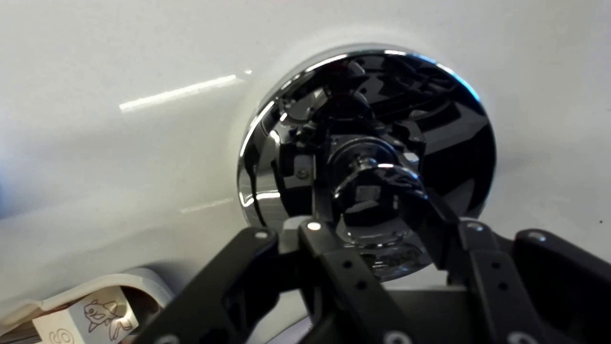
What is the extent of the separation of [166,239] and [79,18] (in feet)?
0.383

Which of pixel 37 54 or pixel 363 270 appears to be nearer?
pixel 363 270

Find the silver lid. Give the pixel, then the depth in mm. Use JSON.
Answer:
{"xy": [458, 143], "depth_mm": 171}

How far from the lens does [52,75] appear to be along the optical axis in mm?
159

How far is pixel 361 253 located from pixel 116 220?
0.135m

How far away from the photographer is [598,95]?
0.565 ft

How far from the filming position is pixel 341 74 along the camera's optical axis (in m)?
0.154

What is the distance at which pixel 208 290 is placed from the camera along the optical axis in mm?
92

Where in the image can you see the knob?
(367, 210)

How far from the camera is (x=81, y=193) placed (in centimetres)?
18.6

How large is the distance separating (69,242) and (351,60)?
0.602 ft

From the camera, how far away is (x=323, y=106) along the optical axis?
160 millimetres

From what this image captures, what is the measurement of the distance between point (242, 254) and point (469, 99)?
12.4 centimetres

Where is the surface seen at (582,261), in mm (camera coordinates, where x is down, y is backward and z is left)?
(26, -106, -83)

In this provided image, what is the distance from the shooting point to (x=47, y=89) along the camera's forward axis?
6.38 inches

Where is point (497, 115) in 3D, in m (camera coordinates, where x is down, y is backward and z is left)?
(-0.029, -0.176, -0.095)

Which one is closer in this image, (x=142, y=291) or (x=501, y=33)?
(x=501, y=33)

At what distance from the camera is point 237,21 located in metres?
0.152

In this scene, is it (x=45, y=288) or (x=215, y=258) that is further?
(x=45, y=288)
